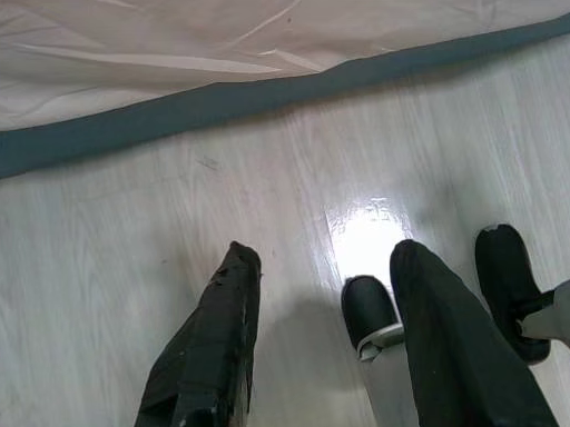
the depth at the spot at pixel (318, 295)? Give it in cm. Its depth is about 64.1 cm.
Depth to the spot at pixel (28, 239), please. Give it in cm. Roughly 63.4 cm.
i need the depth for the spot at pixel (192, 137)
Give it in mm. Its depth is about 658 mm.
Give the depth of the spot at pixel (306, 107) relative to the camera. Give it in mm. Maybe 657 mm.
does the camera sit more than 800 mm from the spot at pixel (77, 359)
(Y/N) N
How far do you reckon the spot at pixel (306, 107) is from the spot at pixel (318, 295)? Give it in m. Approximately 0.268 m.
